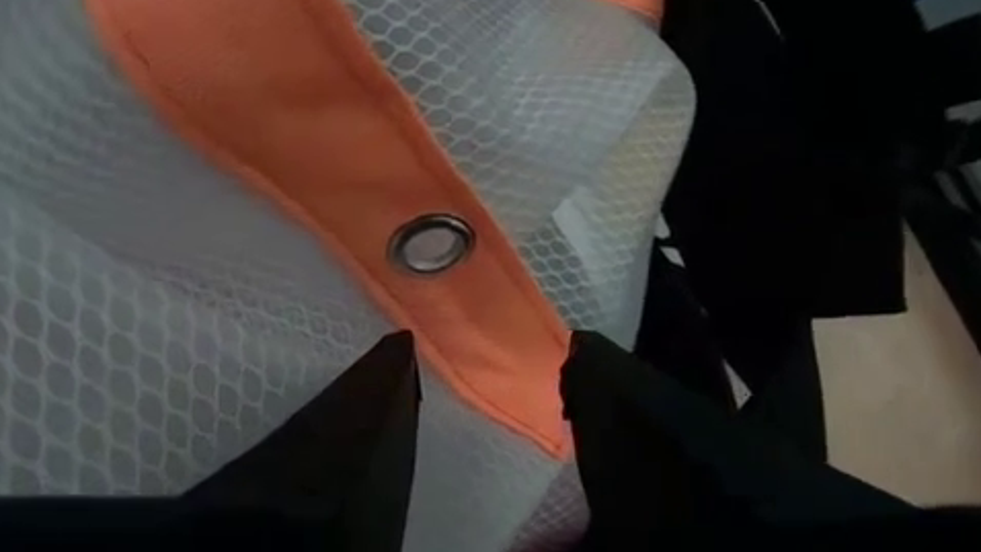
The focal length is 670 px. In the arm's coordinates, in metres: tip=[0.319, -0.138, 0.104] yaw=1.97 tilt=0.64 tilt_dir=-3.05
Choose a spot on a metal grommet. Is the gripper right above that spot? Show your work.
Metal grommet: pixel (448, 239)
Going straight down, the gripper lands at: (449, 365)
Error right in the image ≈ -0.002 m
Error up in the image ≈ 0.023 m
Image right, in the arm's axes = (cos(yaw), sin(yaw)) = (cos(1.97), sin(1.97)) = (-0.389, 0.921)
Image up, in the arm's axes = (-sin(yaw), cos(yaw)) = (-0.921, -0.389)
Move = error right × image right + error up × image up = -0.002 × (-0.389, 0.921) + 0.023 × (-0.921, -0.389) = (-0.020, -0.011) m
Target = tip + move = (0.319, -0.138) + (-0.020, -0.011) = (0.299, -0.149) m
Distance to move = √((-0.020)² + (-0.011)²) = 0.023 m
Lined up (within 0.02 m)? 0.023 ≥ 0.02, so no
